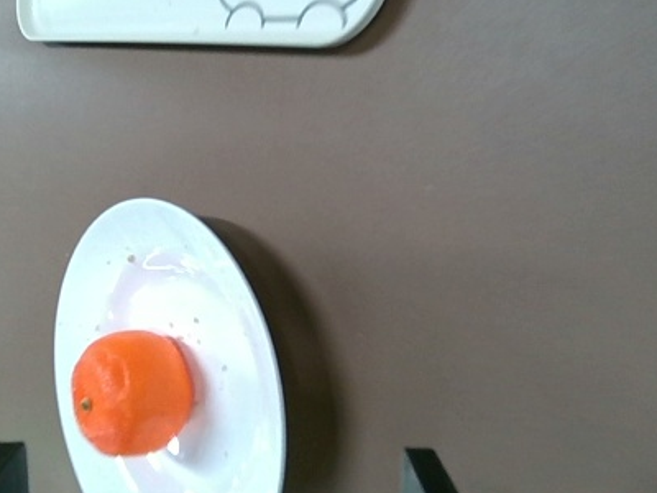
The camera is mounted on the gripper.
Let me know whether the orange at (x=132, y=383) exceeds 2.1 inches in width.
yes
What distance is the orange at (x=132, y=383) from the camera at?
349 millimetres
